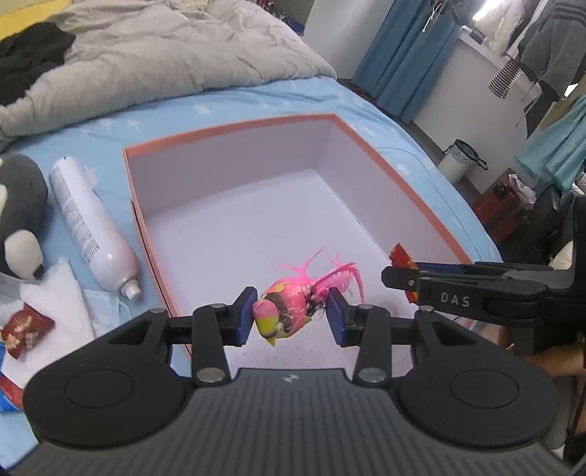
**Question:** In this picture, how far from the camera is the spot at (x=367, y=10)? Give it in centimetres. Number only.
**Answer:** 147.2

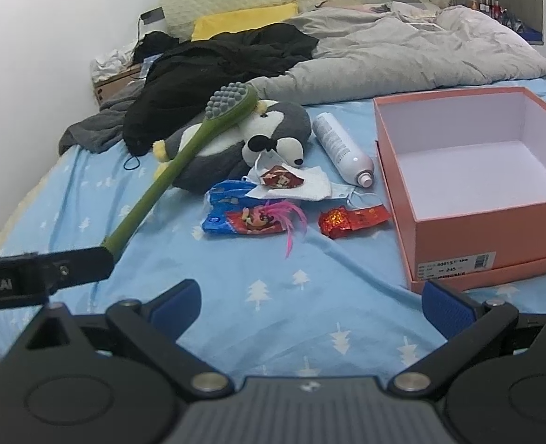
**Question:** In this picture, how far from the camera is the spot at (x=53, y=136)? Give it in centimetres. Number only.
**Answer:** 157.5

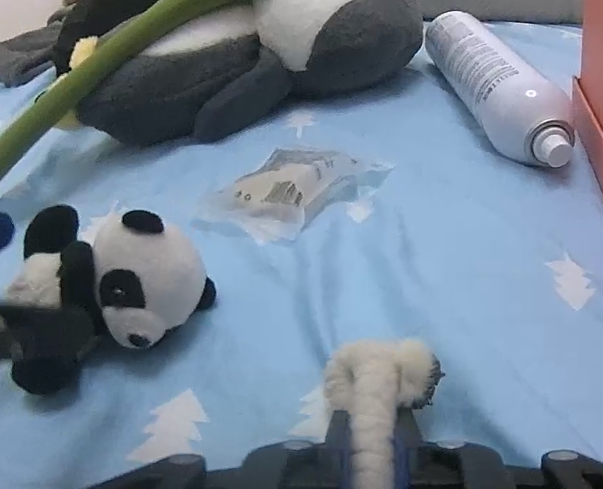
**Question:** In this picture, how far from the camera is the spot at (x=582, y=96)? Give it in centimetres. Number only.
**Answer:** 31.9

